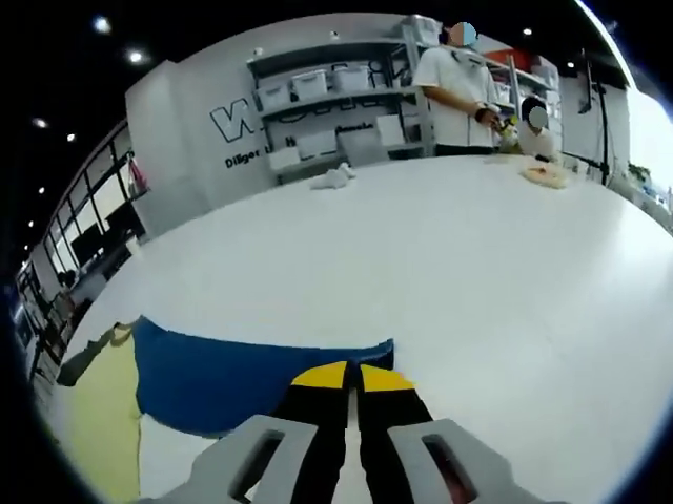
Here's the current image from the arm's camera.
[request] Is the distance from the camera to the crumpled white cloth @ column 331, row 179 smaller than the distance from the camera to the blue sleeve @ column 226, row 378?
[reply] no
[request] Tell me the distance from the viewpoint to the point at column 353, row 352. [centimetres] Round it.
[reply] It's roughly 19 cm from the lens.
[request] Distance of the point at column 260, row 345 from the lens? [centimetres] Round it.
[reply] 22 cm.
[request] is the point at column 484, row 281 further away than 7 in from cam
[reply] yes
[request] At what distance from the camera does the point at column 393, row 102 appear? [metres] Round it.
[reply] Estimated at 2.08 m.
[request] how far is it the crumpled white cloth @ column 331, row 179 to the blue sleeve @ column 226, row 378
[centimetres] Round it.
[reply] Best guess: 63 cm.
